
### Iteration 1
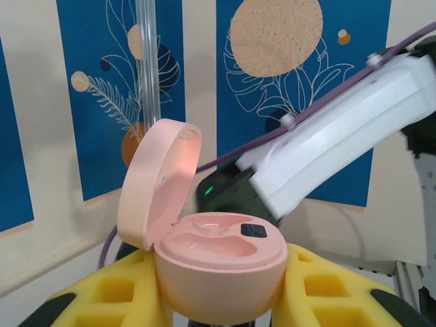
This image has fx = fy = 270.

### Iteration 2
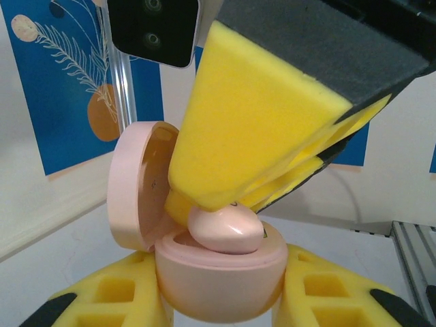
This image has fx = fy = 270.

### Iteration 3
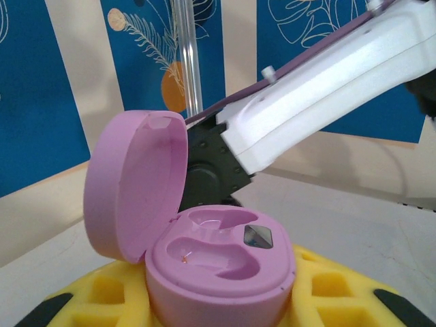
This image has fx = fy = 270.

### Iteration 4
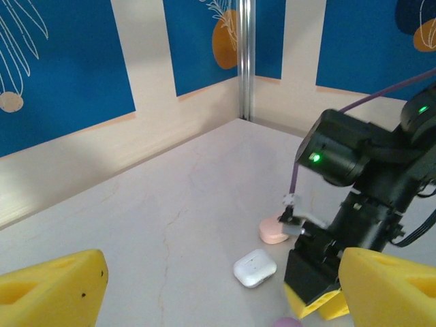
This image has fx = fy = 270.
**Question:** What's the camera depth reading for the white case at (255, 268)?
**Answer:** 37.4 centimetres

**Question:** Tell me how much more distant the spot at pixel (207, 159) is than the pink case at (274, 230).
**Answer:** 24.8 centimetres

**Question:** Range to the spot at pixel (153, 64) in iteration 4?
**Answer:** 64.0 centimetres

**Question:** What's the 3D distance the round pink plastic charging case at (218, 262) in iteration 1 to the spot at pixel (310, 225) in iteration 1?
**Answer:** 73.0 centimetres

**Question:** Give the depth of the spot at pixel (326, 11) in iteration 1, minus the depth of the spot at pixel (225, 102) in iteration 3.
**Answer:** 34.0 centimetres

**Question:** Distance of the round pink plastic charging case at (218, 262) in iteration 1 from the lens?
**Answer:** 6.3 centimetres

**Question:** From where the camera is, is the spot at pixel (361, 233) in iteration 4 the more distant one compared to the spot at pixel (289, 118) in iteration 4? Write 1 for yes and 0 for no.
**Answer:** 0

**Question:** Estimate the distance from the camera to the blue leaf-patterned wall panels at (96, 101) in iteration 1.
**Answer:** 71.8 centimetres

